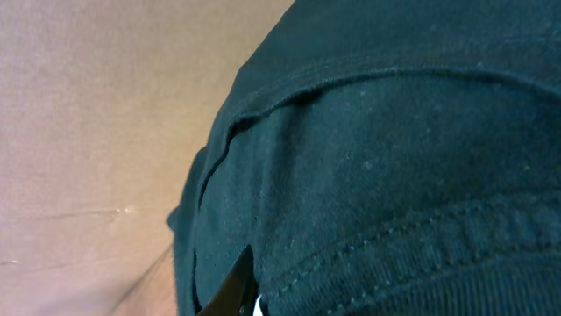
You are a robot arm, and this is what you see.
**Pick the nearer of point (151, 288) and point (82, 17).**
point (82, 17)

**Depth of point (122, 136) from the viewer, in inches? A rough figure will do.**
about 11 inches

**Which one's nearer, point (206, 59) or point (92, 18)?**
point (92, 18)

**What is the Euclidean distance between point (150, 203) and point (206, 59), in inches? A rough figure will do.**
about 9 inches

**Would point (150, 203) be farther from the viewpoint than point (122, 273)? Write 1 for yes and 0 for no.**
0

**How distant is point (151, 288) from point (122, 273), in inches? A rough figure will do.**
about 3 inches

